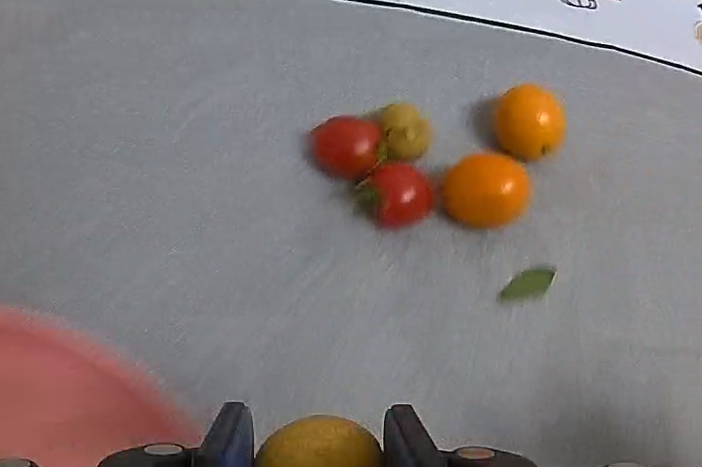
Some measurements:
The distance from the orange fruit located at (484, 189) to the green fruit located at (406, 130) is 4.8cm.
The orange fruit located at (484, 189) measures 4.3cm across.
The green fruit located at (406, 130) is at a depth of 33.1cm.
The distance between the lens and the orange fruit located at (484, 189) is 31.5cm.
